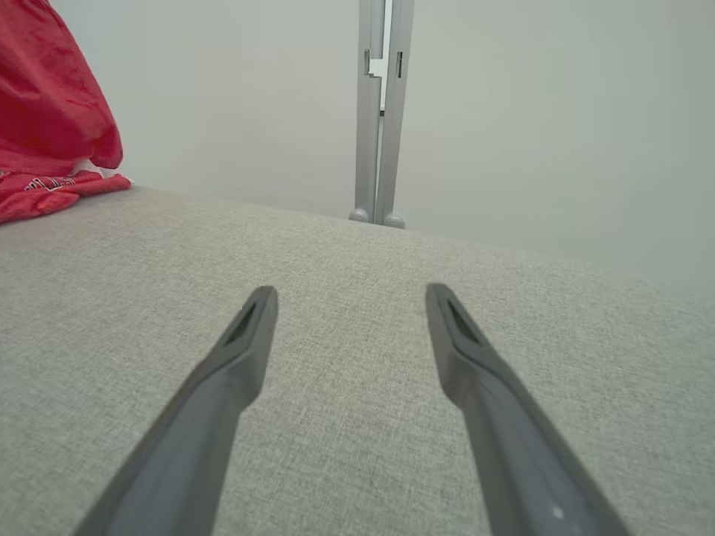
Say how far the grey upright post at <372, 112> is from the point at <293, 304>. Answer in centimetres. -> Roughly 47.7 cm.
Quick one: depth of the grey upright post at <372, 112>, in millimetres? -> It's roughly 617 mm from the lens.
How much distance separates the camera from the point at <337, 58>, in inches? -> About 23.2 in from the camera.
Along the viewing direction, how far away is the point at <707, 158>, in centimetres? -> 51.8 cm or so.
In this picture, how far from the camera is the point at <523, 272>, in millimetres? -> Somewhere near 297 mm.
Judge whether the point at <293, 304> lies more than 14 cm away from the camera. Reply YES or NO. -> YES
